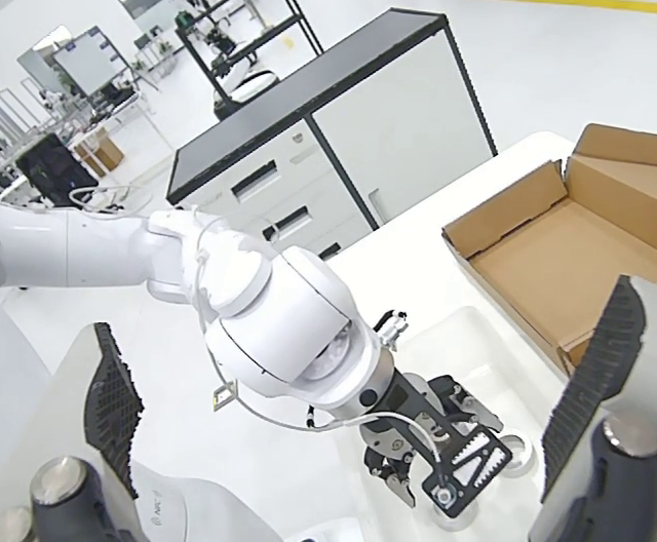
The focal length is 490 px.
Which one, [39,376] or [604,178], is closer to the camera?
[39,376]

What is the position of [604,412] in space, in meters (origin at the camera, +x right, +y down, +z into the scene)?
(0.045, 0.023, 0.076)

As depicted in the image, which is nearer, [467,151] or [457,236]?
[457,236]

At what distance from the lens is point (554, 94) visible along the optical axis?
2.500 meters

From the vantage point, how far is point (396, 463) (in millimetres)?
442

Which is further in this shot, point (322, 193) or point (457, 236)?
point (322, 193)

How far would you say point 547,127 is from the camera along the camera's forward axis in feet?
7.568

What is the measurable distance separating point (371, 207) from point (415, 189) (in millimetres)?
123

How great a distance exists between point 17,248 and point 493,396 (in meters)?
0.528

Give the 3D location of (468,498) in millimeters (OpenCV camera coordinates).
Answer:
(97, 164, 338)

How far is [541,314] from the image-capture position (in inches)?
24.65

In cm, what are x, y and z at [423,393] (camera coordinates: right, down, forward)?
(7.6, 10.5, 41.2)

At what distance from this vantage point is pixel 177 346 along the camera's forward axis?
2646mm

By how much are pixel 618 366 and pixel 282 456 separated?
1708mm

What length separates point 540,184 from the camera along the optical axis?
29.93 inches

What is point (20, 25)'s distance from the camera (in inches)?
227.48

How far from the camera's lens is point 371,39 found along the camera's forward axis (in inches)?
46.63

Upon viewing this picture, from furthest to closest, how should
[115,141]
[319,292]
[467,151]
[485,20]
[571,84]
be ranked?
[115,141], [485,20], [571,84], [467,151], [319,292]

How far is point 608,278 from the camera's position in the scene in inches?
24.06

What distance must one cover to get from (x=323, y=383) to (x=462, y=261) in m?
0.397

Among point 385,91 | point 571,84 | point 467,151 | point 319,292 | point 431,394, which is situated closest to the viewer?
point 319,292

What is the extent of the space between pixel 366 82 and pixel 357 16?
387.0 centimetres

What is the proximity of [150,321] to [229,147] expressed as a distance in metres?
2.168
